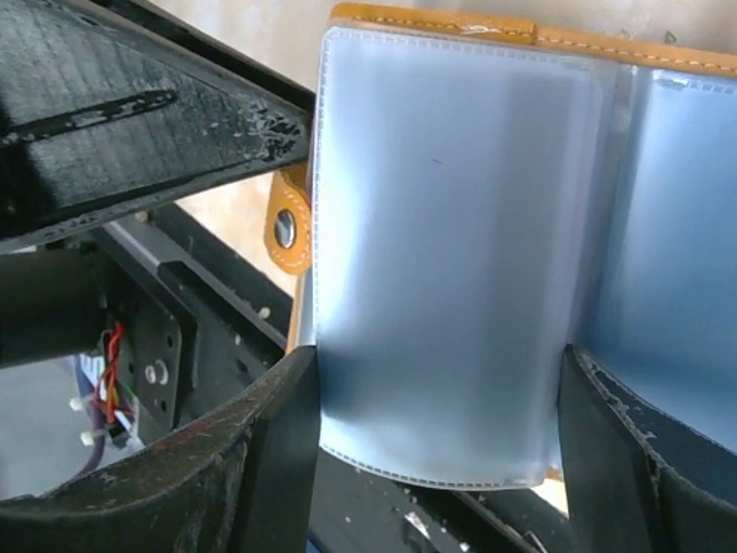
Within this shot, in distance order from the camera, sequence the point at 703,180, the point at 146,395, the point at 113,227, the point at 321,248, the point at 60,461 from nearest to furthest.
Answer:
the point at 703,180, the point at 321,248, the point at 146,395, the point at 113,227, the point at 60,461

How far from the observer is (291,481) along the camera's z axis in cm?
11.0

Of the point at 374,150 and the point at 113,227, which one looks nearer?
the point at 374,150

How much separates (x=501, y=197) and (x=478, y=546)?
0.139 metres

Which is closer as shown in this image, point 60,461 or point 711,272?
point 711,272

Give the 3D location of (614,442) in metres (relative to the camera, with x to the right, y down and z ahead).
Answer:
(0.036, 0.024, 0.090)

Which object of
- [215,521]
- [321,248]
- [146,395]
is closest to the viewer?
[215,521]

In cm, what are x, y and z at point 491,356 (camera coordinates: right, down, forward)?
(2.7, 1.7, 13.5)

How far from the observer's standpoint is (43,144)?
0.158m

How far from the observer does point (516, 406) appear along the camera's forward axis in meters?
0.137

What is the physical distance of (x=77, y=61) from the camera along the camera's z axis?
15.1 centimetres

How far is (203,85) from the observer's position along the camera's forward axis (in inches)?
6.06

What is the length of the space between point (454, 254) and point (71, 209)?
0.094 metres

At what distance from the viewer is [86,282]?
0.383 meters

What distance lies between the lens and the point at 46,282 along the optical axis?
370 mm

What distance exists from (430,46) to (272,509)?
0.309 ft

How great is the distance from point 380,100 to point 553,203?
4.2 centimetres

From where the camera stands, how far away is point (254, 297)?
31.1cm

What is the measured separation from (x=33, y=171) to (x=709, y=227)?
152 millimetres

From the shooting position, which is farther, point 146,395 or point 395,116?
point 146,395

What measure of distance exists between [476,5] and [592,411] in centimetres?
13.0

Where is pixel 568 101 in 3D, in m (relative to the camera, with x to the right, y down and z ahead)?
(0.040, -0.035, 0.123)

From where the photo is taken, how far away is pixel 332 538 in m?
0.272
